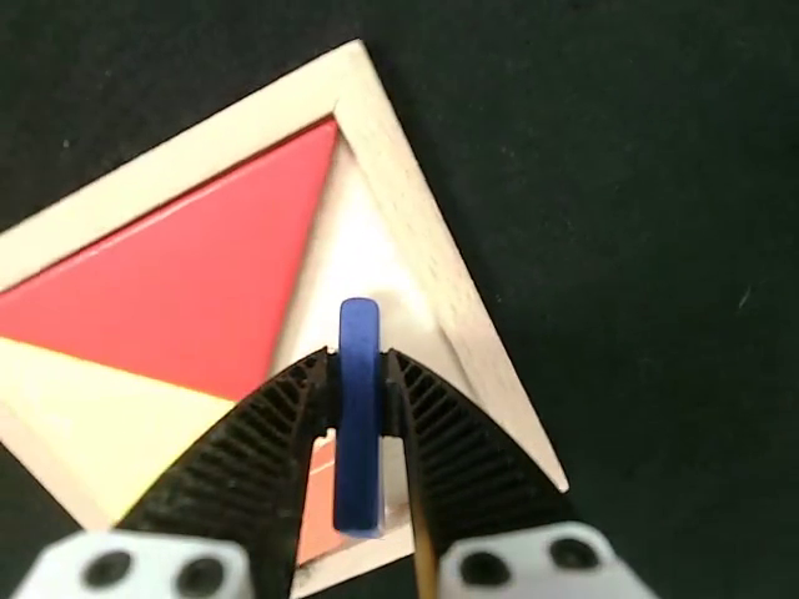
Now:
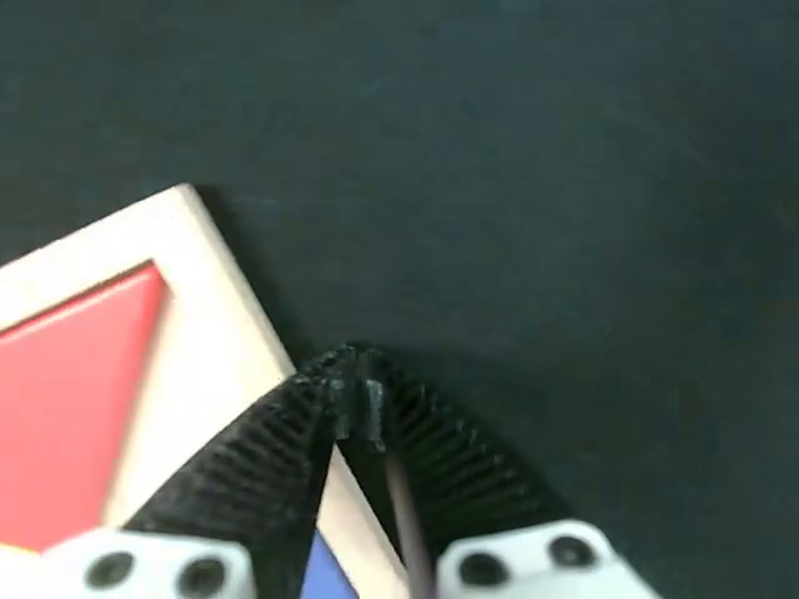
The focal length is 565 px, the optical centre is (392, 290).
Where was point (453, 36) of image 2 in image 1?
out of view
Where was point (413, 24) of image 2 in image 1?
out of view
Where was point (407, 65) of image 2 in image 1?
out of view
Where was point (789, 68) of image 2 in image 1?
out of view
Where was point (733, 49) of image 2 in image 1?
out of view
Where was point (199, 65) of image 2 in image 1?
out of view
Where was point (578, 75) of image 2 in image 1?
out of view
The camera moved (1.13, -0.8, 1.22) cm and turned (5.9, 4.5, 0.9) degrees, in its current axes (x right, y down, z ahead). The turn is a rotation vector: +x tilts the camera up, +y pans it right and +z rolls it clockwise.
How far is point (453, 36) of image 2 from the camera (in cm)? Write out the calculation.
Same point in image 1: out of view, so can't triangulate
Estimated depth ≈ 11.1 cm
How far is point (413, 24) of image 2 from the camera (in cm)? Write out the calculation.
Same point in image 1: out of view, so can't triangulate
Estimated depth ≈ 10.9 cm
